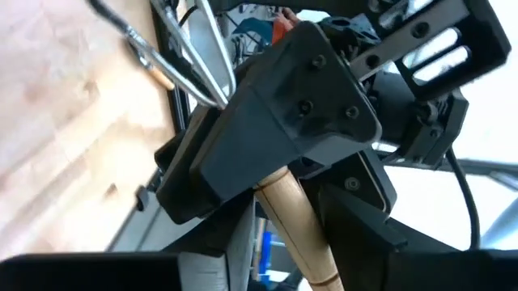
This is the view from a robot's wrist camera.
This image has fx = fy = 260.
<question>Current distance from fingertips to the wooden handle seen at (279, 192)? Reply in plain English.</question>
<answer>Right now, the wooden handle seen at (279, 192) is 1.3 cm from the gripper tips.</answer>
